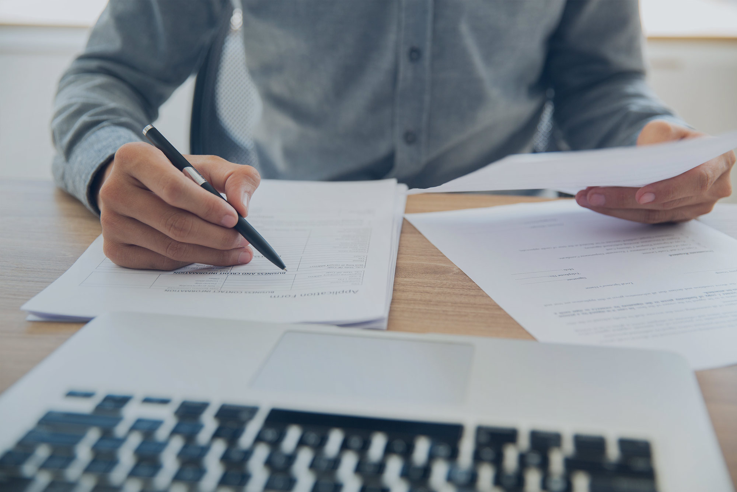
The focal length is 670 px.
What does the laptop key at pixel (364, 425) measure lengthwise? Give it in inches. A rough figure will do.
Approx. 3 inches.
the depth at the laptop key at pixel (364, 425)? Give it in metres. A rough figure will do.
Approx. 0.28 metres.
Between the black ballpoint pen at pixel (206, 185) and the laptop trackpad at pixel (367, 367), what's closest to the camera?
The laptop trackpad.
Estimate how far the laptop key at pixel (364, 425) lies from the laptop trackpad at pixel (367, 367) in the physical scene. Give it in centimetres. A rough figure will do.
Approx. 4 centimetres.
